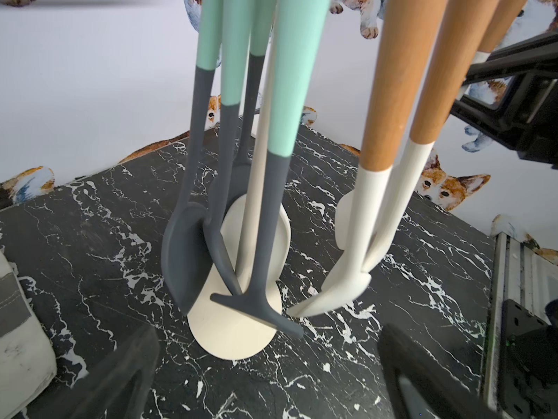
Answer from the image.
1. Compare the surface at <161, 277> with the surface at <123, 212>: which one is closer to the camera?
Closer: the surface at <161, 277>
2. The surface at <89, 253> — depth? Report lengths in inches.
It's roughly 13.7 inches from the lens.
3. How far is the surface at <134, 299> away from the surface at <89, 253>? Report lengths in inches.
Close to 4.1 inches.
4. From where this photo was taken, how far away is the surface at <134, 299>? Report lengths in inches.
Estimated at 12.7 inches.
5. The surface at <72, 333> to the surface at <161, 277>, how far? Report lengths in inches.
4.5 inches
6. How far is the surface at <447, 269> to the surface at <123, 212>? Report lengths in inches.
About 24.8 inches.
